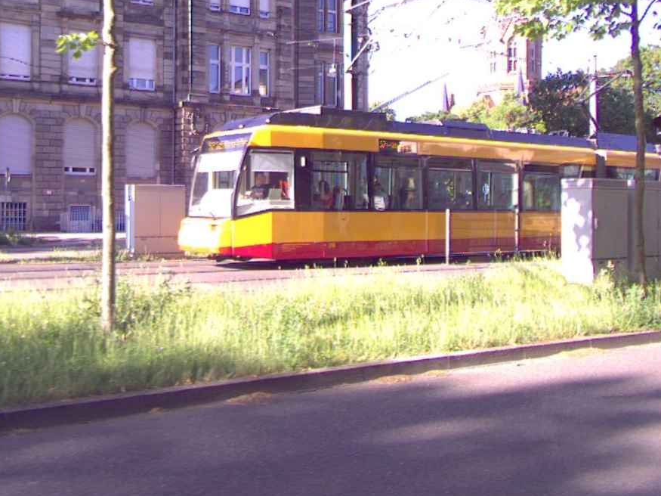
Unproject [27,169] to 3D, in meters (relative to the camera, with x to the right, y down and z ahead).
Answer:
(-15.06, -3.68, 35.05)

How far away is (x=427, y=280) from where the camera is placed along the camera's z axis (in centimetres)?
1017

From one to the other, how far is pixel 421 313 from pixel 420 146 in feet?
34.6

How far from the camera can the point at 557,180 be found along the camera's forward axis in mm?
12888

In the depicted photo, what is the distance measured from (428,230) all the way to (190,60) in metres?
24.9

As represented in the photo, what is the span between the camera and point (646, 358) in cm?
770

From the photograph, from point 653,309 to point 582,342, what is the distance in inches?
60.3

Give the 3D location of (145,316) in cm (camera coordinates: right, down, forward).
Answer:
(-172, 62, 678)

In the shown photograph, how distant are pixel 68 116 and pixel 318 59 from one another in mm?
17322

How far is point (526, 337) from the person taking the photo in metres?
7.79

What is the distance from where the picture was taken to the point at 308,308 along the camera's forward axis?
889cm

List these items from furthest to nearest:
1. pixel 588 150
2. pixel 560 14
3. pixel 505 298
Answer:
pixel 588 150, pixel 560 14, pixel 505 298

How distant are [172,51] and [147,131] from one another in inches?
178

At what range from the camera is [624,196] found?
44.0ft

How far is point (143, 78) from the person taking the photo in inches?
1542

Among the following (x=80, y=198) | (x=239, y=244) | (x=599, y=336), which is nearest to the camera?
(x=599, y=336)

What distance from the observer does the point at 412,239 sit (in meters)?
18.3

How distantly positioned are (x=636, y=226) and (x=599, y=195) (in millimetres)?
1169

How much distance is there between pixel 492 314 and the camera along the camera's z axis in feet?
27.3

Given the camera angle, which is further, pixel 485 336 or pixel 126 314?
pixel 485 336

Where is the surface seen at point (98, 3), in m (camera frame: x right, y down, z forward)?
(-2.08, -2.12, 6.35)

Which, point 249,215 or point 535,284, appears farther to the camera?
point 249,215
